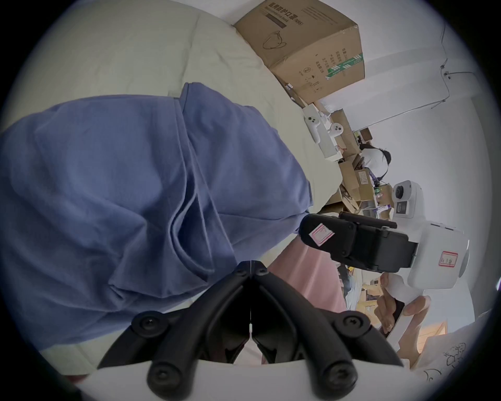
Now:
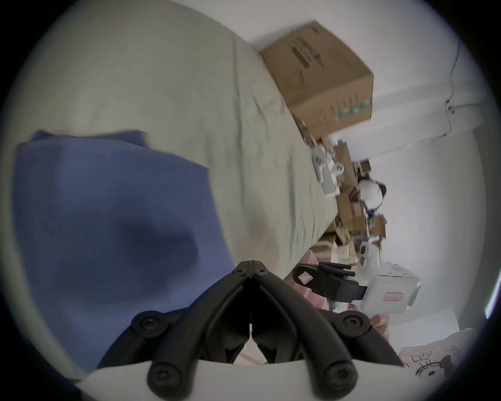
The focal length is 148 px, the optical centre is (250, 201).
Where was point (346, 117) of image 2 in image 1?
[337, 75]
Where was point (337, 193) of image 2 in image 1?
[339, 156]
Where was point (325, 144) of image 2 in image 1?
[318, 106]
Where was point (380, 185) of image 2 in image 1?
[383, 152]
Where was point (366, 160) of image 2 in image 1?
[366, 128]
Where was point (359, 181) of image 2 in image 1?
[362, 149]
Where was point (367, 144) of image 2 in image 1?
[365, 111]
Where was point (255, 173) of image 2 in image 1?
hidden
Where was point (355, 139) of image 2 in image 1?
[352, 107]
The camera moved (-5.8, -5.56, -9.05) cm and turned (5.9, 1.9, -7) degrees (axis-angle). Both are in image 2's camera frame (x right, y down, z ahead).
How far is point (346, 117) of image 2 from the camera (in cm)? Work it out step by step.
In image 1: (337, 75)
Lens distortion: too large to triangulate
Depth ≈ 72.6 cm
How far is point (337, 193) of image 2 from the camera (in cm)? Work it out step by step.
In image 1: (339, 156)
Lens distortion: too large to triangulate
Depth ≈ 83.4 cm
